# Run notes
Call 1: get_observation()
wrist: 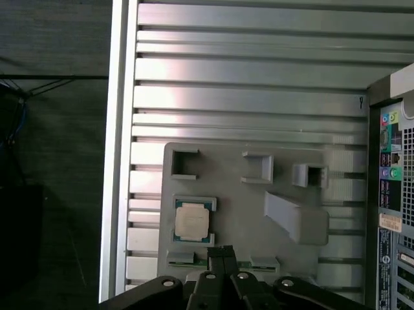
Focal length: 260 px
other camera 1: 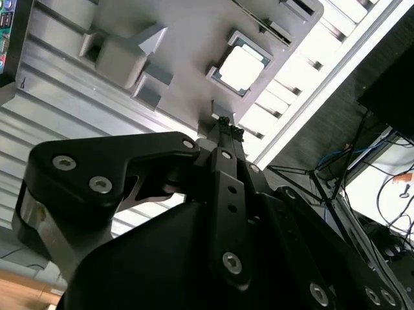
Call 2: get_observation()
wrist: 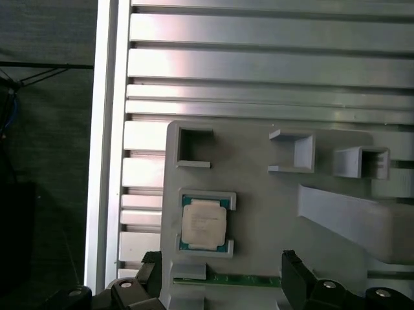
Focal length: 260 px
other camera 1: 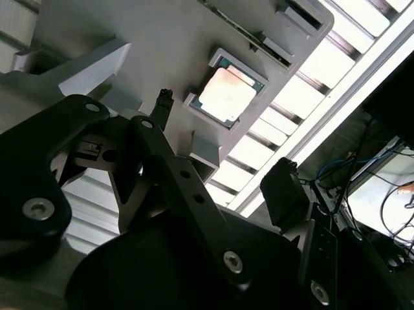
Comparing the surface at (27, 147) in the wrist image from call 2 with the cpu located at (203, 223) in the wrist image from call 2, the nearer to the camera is the cpu located at (203, 223) in the wrist image from call 2.
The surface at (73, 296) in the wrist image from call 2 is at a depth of 3.7 inches.
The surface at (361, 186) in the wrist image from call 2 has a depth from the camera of 10.5 inches.
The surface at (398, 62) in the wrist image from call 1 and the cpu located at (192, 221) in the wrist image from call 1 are 14.3 inches apart.
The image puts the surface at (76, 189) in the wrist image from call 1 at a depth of 47.0 inches.
